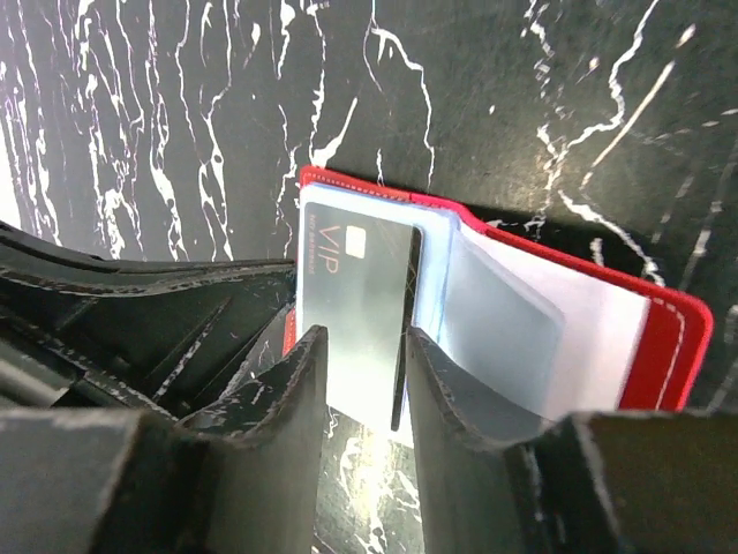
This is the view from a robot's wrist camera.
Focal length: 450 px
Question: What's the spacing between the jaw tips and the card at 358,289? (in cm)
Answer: About 3.1cm.

